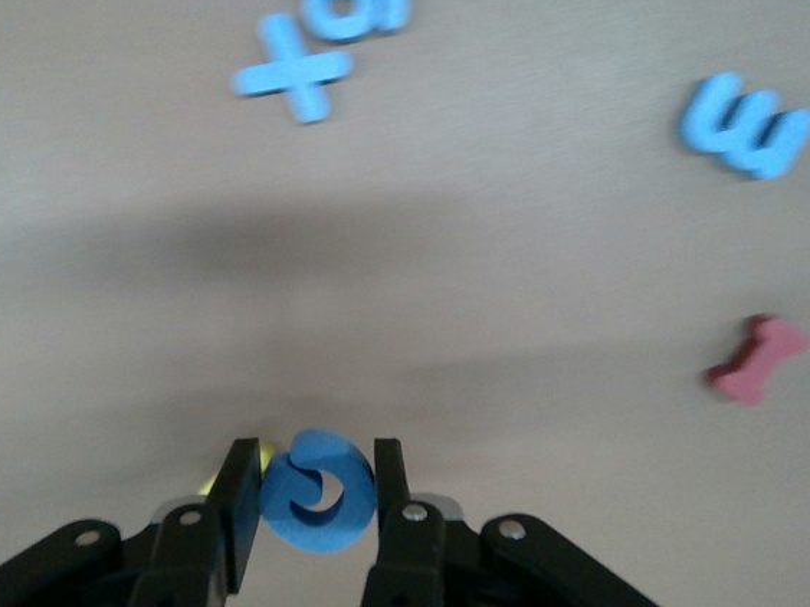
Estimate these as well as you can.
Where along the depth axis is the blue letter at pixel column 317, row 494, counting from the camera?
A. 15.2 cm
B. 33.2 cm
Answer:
A.
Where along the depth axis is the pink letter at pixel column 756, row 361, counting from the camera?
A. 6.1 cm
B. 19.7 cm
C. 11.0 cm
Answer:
B.
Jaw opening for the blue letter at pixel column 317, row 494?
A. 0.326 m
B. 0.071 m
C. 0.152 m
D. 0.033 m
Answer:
D.
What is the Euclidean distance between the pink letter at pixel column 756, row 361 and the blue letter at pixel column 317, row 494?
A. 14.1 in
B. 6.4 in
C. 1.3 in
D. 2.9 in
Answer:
B.
